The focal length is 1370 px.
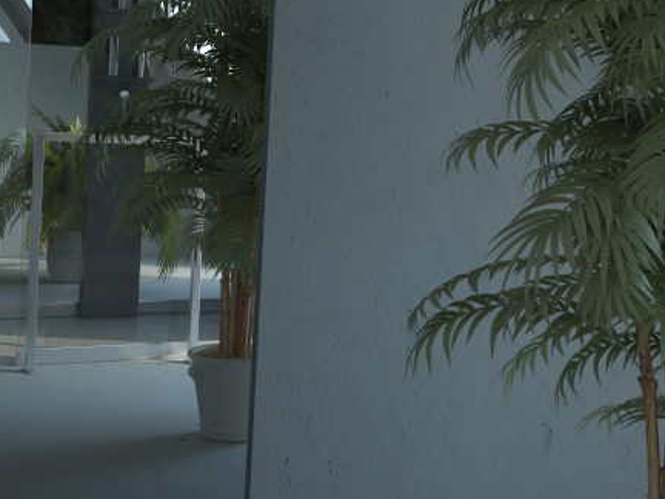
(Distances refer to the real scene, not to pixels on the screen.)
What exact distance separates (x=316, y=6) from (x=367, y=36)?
142mm

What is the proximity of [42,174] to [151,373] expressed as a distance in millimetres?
493

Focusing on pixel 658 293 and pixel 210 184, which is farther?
pixel 210 184

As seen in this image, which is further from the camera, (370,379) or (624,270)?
(370,379)

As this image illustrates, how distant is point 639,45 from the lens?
7.51 feet

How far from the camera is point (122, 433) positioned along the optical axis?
9.98 feet

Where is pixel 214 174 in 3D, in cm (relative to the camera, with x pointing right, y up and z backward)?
(-26, 17, -305)

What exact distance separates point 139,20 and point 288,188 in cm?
49

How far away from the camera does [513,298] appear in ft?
7.09

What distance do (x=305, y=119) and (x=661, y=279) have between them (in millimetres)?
1204

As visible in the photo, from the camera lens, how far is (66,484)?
9.86ft

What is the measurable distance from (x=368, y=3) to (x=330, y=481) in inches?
43.9

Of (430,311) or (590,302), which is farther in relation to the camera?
(430,311)

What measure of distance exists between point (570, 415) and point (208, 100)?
49.9 inches

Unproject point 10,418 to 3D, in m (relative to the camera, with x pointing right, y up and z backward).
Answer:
(-0.65, -0.34, -2.94)

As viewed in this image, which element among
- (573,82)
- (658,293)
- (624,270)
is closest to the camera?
(624,270)

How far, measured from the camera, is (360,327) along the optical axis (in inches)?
127

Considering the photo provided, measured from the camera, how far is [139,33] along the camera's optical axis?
2939 mm

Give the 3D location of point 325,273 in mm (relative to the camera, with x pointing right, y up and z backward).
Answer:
(-14, -54, -3180)

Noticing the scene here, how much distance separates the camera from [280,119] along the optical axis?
3082 mm

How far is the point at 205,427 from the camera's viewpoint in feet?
10.2

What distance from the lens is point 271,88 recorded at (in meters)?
3.06

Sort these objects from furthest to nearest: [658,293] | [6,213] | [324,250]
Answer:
[324,250] → [6,213] → [658,293]
